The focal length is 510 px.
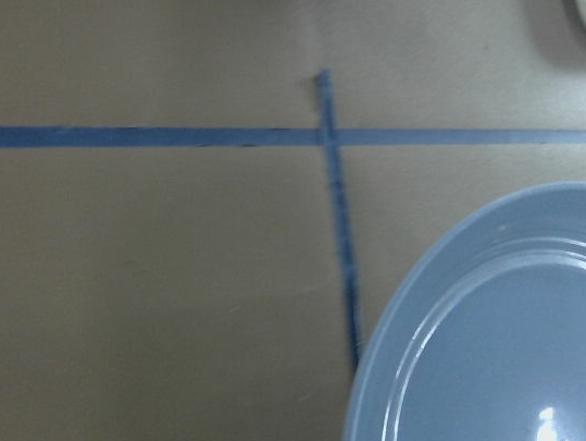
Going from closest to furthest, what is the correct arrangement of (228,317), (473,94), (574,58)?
1. (228,317)
2. (473,94)
3. (574,58)

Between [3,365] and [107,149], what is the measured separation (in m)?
0.097

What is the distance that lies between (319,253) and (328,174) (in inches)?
1.71

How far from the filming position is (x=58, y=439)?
19.8 cm

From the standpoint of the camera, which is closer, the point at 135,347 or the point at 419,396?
the point at 419,396

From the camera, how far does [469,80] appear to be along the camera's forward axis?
0.325 meters

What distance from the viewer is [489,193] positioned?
0.309 metres

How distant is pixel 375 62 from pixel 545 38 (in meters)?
0.156

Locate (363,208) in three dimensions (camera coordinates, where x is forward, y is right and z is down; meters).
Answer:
(0.274, 0.038, -0.006)

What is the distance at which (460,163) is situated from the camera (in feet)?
1.004

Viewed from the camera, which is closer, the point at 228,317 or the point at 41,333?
the point at 41,333

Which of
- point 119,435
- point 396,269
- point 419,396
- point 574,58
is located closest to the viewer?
point 419,396

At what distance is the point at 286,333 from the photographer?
24.2 centimetres

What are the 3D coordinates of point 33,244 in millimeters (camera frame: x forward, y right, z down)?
(211, -106, 10)

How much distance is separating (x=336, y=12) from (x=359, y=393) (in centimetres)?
22.2

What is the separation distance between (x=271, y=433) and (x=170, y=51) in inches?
7.41

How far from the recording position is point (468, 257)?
0.619 feet

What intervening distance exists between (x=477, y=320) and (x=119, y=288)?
0.485ft

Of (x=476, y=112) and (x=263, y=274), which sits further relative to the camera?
(x=476, y=112)

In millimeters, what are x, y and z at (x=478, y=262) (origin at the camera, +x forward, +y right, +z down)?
(192, 71, 16)

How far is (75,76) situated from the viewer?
0.233 m

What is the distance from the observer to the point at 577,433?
0.645 feet

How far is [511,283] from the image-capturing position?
19.7cm
